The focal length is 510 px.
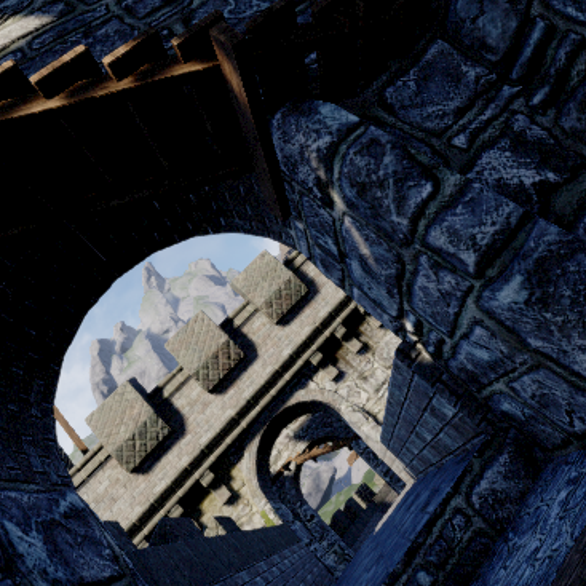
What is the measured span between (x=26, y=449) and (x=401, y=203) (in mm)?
3556

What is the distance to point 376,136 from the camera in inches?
119

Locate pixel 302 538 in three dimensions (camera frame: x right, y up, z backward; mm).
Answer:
(338, -5777, -13574)

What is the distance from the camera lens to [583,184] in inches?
117

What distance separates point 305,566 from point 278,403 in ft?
14.1

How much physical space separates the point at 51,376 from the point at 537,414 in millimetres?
4176

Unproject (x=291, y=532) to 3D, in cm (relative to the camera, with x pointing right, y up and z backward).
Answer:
(7, -545, -1316)

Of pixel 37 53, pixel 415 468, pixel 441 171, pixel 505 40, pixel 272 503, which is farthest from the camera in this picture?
pixel 272 503

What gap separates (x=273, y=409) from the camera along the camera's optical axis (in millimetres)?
14660

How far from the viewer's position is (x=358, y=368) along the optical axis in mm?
14797

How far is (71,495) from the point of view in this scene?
4.61 meters

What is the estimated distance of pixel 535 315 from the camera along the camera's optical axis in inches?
104

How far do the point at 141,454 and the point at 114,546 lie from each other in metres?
9.96

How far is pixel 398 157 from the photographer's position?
9.64 feet

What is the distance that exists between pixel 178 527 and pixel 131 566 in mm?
4683

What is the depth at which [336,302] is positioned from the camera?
14992 mm

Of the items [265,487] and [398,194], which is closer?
[398,194]

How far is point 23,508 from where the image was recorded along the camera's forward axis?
3849 mm

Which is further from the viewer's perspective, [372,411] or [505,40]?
[372,411]

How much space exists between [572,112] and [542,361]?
1.63 meters

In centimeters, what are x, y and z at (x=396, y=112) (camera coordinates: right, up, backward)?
(73, 126, -336)

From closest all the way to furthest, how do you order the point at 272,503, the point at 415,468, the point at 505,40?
the point at 505,40 < the point at 415,468 < the point at 272,503

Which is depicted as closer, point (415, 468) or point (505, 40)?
point (505, 40)
